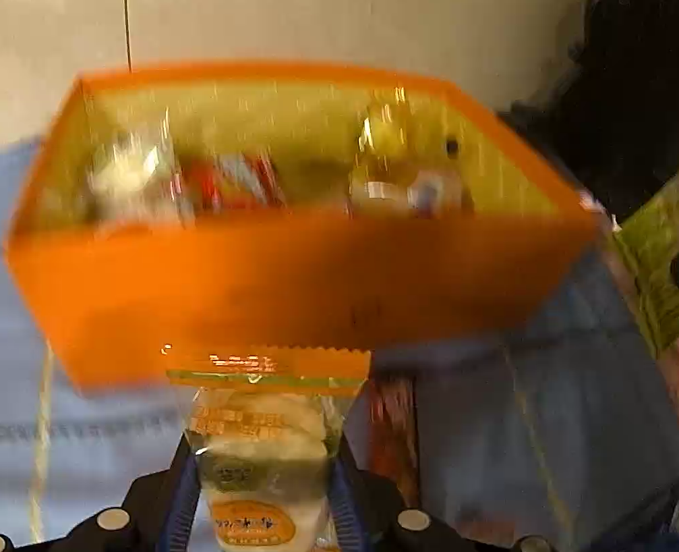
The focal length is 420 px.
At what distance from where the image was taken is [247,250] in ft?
0.528

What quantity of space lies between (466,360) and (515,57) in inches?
14.10

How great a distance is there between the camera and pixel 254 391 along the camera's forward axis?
10.2 centimetres

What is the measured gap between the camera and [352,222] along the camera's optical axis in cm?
16.6

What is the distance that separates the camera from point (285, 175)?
340 mm

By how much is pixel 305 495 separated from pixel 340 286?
107 millimetres

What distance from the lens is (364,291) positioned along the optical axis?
202mm

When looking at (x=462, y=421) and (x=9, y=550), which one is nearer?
(x=9, y=550)

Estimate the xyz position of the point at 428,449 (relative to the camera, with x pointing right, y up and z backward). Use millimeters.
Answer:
(51, -91, -209)

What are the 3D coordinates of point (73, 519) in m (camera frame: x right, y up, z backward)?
(-0.123, -0.113, -0.141)

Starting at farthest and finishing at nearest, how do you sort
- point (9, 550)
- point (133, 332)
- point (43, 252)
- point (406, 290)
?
point (406, 290) → point (133, 332) → point (43, 252) → point (9, 550)

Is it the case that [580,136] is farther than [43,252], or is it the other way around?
[580,136]

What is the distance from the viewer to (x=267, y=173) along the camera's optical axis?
324 mm

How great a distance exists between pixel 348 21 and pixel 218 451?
14.95 inches

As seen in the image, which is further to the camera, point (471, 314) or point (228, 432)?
point (471, 314)

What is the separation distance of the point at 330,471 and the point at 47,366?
18.4 centimetres

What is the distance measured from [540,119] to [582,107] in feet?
0.204

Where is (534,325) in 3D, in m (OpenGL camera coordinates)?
(0.150, -0.032, -0.291)

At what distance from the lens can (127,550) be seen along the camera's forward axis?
58mm

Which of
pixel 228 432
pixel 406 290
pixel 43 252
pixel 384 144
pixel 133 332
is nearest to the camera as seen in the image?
pixel 228 432

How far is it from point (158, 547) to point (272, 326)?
14.4cm

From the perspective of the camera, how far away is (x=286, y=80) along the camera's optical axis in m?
0.305

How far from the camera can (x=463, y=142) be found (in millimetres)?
347
